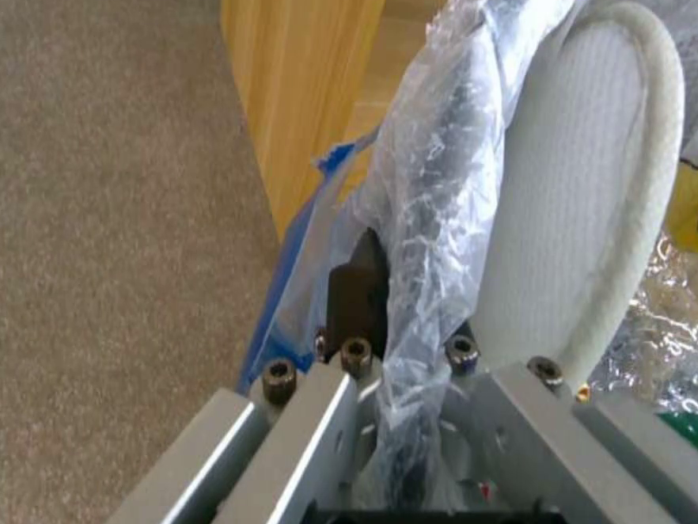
estimated depth of the spot at pixel [13, 220]: 36.9 cm.
far object the spot at pixel [86, 36] vs the spot at pixel [220, 5]: The spot at pixel [220, 5].
Euclidean the spot at pixel [253, 205]–the spot at pixel [220, 5]: 34.9 cm.
the spot at pixel [253, 205] distance to camera: 47.1 cm.
the spot at pixel [137, 146] distance from viewpoint: 45.9 cm.
the spot at pixel [92, 411] camera depth: 31.6 cm.
